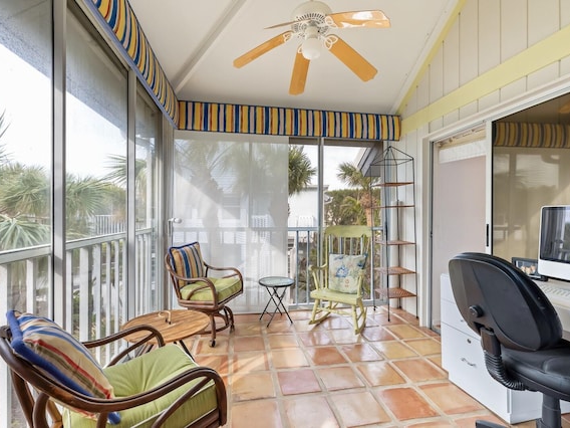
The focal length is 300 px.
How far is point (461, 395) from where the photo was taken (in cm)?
201

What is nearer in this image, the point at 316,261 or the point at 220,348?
the point at 220,348

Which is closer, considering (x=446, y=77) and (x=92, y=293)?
(x=92, y=293)

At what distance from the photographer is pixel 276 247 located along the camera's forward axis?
11.7ft

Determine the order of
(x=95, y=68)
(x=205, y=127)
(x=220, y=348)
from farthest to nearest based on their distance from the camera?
(x=205, y=127)
(x=220, y=348)
(x=95, y=68)

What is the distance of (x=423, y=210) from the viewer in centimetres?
325

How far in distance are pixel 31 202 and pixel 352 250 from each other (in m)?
3.29

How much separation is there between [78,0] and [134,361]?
1.84 metres

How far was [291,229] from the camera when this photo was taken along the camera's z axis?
12.1 ft

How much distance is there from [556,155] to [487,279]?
1357 millimetres

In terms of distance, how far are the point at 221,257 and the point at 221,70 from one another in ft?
6.66

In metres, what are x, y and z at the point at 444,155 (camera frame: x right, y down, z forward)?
(1.69, -0.62, 3.18)

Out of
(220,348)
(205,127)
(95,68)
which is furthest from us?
(205,127)

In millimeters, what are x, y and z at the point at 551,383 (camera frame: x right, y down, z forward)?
(1061, 674, 1200)

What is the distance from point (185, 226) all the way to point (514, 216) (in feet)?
10.2

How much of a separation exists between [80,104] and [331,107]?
271 centimetres

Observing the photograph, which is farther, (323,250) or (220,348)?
(323,250)

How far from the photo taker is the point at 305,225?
3732mm

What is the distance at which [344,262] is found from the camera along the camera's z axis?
3338 mm

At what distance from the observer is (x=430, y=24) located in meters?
2.83

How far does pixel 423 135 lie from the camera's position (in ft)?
10.7

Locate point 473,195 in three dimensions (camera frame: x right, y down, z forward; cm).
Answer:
(206, -20, 328)

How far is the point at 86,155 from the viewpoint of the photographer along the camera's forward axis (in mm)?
1675
